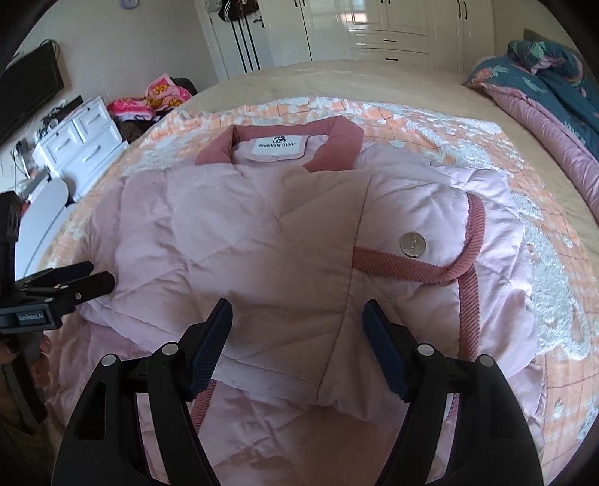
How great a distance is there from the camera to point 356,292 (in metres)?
0.113

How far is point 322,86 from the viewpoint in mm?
604

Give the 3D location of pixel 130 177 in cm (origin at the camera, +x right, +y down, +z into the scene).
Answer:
(-24.3, -9.9, 25.7)

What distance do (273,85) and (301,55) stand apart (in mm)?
1658

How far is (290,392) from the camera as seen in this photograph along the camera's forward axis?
0.099 meters

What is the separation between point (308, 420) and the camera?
0.351ft

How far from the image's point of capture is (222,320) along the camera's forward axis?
97mm

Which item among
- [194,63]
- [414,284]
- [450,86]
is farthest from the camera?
[194,63]

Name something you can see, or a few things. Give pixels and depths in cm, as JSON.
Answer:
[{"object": "metal snap", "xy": [411, 243], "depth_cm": 11.2}]

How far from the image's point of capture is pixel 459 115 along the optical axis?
0.392m

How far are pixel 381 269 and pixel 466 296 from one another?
48 mm

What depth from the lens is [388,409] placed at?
0.077 m

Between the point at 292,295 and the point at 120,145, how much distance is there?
1692 mm

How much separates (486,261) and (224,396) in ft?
0.646

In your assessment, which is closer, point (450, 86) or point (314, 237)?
point (314, 237)

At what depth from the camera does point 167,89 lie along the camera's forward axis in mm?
1462

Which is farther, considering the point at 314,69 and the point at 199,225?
the point at 314,69

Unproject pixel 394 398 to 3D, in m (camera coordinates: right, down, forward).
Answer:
(0.042, 0.067, 0.078)
